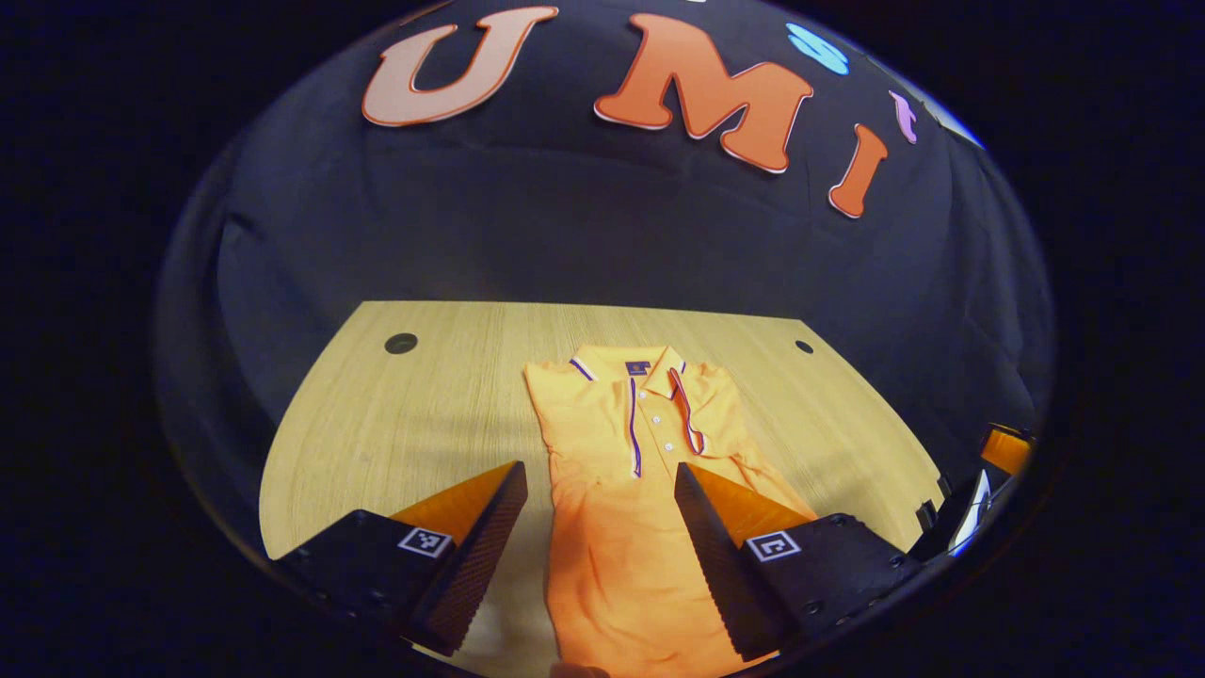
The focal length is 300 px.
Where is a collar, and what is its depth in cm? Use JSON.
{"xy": [608, 363], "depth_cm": 43.0}
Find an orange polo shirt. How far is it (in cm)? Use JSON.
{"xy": [637, 411], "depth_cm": 36.3}
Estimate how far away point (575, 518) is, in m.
0.234
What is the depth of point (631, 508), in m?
0.252
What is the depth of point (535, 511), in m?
0.237
